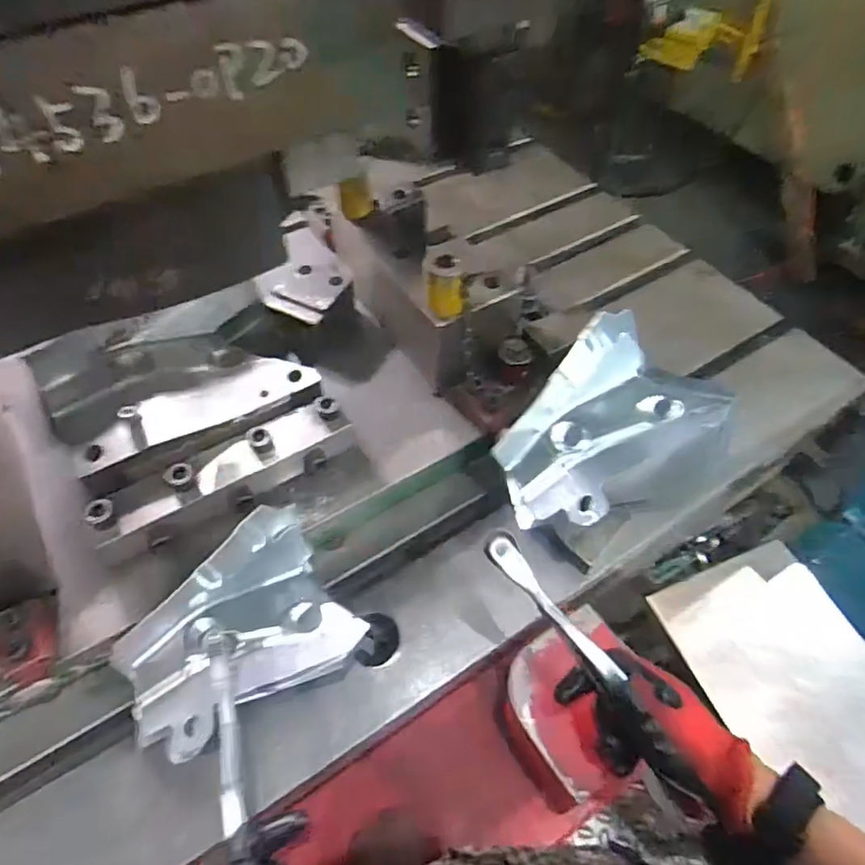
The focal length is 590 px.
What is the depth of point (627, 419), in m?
0.530
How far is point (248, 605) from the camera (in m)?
0.490
